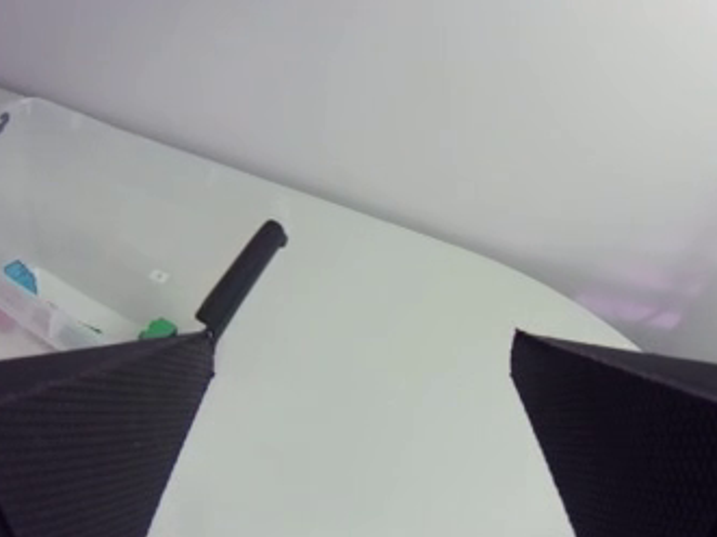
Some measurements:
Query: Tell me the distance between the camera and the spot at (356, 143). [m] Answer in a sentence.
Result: The camera depth at the spot at (356, 143) is 0.671 m.
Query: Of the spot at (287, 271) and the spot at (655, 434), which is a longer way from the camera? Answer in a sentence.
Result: Of the spot at (287, 271) and the spot at (655, 434), the more distant from the viewpoint is the spot at (287, 271).
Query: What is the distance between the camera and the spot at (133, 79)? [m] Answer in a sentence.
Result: Along the camera's viewing axis, the spot at (133, 79) is 0.656 m out.
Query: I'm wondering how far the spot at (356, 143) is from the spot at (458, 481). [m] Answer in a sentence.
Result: The direct distance between the spot at (458, 481) and the spot at (356, 143) works out to 0.459 m.
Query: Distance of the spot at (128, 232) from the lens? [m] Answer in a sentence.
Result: From the look of it, the spot at (128, 232) is 0.531 m from the camera.
